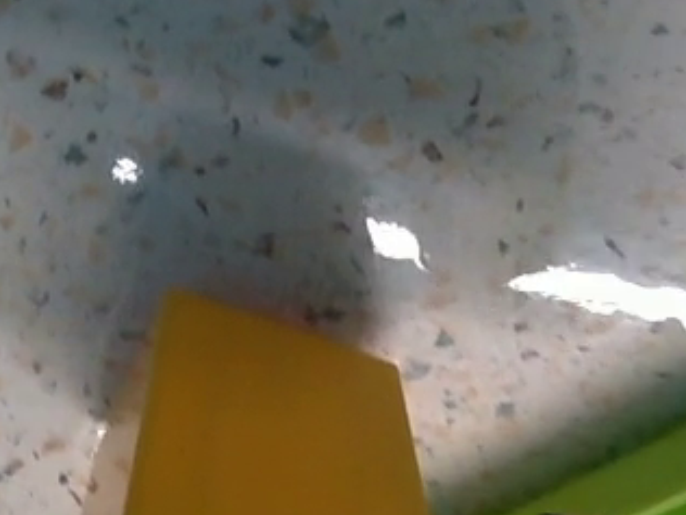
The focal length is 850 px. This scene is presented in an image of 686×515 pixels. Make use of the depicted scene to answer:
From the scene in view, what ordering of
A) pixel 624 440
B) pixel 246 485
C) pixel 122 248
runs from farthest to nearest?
pixel 624 440 > pixel 122 248 > pixel 246 485

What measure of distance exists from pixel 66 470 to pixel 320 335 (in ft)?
0.15

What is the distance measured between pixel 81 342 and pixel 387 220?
4.4 centimetres

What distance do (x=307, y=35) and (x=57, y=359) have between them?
56 mm

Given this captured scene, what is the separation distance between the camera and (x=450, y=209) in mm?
105

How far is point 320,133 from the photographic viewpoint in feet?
0.32

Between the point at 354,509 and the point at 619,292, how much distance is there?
0.157ft

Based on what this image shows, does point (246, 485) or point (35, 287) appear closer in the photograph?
point (246, 485)

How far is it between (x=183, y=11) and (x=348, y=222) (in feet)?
0.10

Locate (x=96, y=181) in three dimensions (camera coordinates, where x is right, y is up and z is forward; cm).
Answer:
(-3.0, 0.9, 9.9)

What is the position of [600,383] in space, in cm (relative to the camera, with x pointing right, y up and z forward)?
(3.4, -1.7, 12.0)

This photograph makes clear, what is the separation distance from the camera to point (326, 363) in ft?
0.35

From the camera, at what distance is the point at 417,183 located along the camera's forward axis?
10.2cm

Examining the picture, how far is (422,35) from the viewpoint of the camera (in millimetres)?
93

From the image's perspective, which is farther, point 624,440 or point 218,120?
point 624,440

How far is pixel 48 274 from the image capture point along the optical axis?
0.10m

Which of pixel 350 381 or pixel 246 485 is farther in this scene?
pixel 350 381

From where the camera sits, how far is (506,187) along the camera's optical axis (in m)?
0.10

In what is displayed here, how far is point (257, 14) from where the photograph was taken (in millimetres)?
90

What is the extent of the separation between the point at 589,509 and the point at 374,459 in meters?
0.04

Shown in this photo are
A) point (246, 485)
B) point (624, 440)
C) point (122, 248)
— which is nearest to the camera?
point (246, 485)

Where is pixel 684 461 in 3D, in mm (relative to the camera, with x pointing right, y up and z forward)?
(44, -27, 118)

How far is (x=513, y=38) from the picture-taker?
0.09 meters
